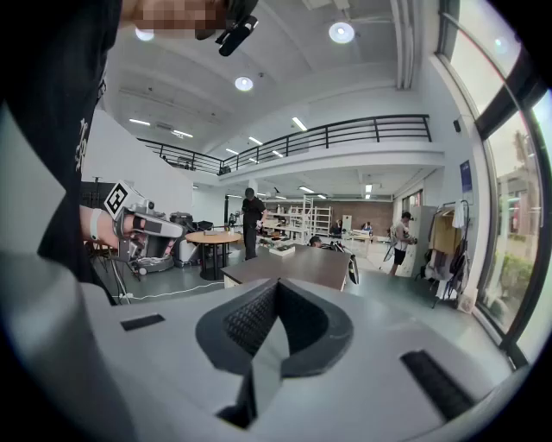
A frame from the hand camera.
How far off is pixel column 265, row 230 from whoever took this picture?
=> 4.82 m
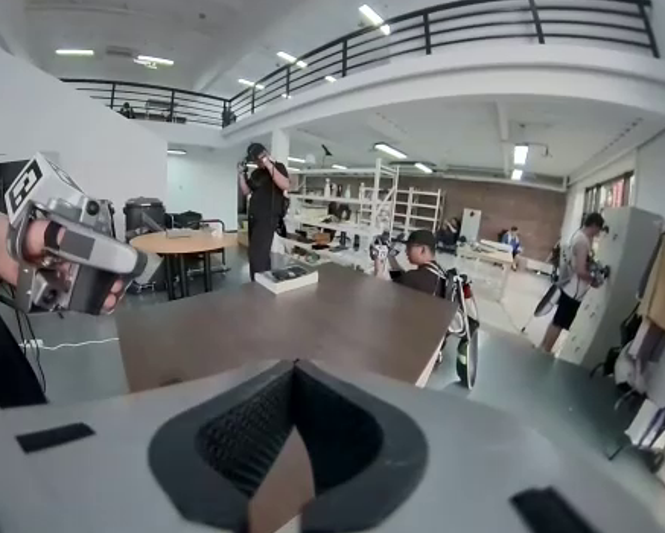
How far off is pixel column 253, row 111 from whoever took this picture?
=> 4.53 m
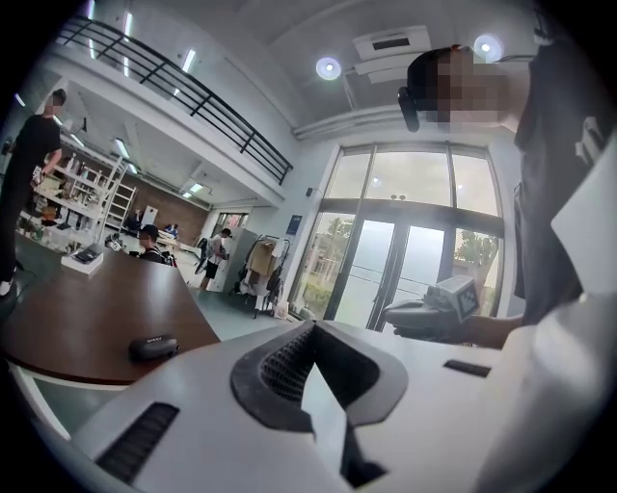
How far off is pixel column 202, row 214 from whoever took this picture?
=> 5.87 m
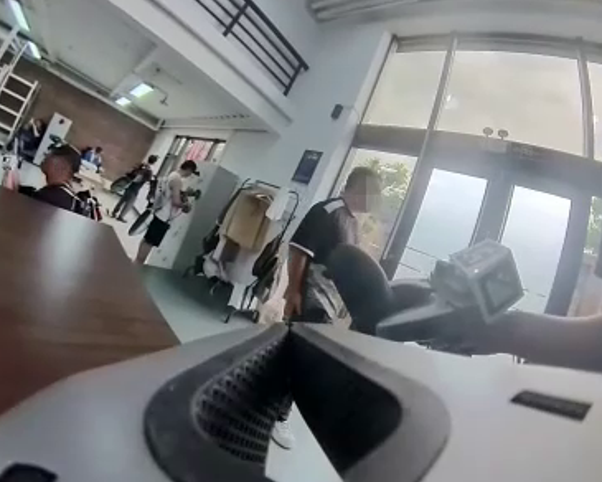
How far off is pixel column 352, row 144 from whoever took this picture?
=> 3.02 m
